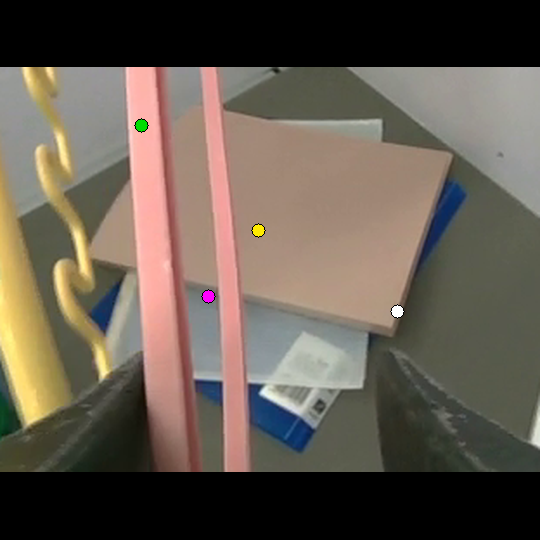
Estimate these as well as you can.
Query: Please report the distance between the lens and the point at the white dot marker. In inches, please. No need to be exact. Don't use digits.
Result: twenty-three inches
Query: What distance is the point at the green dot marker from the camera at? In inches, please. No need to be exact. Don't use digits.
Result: five inches
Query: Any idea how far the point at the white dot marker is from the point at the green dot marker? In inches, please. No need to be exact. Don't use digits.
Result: eighteen inches
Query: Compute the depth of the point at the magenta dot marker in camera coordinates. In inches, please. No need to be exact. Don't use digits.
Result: twenty-five inches
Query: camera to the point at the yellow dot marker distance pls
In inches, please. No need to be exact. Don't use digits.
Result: twenty-six inches
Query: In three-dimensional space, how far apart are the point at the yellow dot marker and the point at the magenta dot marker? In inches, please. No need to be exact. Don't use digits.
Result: three inches
